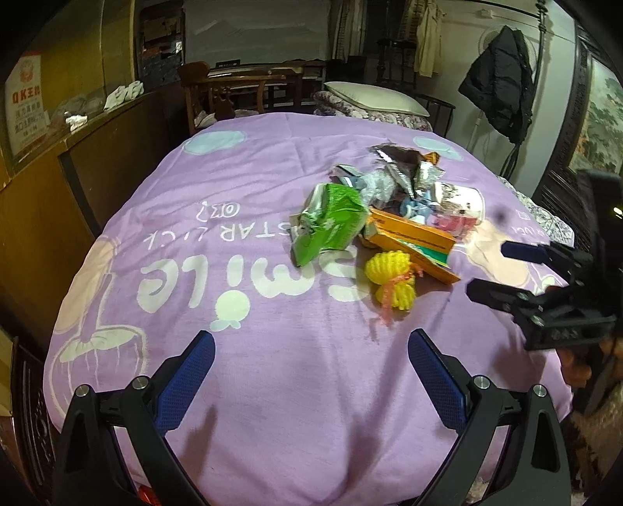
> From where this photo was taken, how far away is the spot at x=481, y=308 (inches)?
approx. 8.6 inches
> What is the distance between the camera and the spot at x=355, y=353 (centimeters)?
approx. 18.6 centimeters
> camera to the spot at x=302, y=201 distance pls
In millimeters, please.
approx. 314 millimeters
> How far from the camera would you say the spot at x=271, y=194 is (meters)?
approx. 0.323 meters
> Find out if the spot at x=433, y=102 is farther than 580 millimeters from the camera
yes
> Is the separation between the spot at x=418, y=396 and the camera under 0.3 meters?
yes
